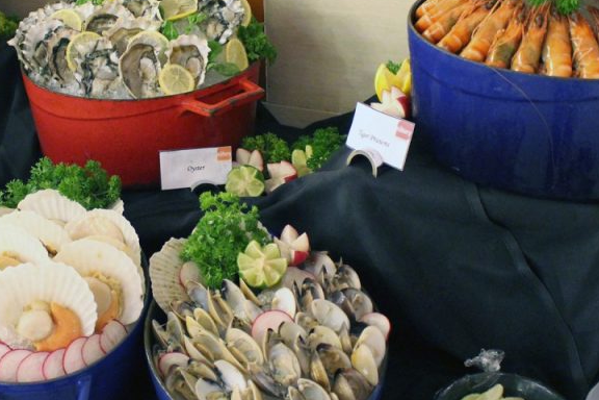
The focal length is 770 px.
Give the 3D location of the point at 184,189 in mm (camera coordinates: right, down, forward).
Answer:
(-209, -20, 1393)

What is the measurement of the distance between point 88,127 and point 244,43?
1.09ft

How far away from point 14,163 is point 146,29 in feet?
1.52

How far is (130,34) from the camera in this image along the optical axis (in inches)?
52.2

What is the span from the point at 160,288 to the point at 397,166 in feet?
1.25

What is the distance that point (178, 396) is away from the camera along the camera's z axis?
0.96m

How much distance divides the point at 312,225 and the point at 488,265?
274mm

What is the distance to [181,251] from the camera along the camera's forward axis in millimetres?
1146

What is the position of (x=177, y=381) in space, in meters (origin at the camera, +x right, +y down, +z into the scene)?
(-0.15, 0.23, 0.97)

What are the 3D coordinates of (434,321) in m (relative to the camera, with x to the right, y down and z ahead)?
(0.20, 0.18, 1.19)

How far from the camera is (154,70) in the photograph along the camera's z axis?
1.30 metres

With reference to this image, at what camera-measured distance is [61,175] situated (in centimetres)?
126

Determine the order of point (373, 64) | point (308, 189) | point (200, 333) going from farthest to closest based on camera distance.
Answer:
point (373, 64) > point (308, 189) > point (200, 333)

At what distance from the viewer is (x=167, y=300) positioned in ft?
3.59

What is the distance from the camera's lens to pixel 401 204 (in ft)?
3.71

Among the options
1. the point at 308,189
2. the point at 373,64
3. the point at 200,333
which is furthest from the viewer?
the point at 373,64

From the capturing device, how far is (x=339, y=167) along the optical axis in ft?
3.99

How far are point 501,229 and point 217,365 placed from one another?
43 cm

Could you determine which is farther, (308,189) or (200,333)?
(308,189)

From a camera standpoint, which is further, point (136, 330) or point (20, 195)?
point (20, 195)

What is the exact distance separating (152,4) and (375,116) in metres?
0.52

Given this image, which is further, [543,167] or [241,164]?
[241,164]

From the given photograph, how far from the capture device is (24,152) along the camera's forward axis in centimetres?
155
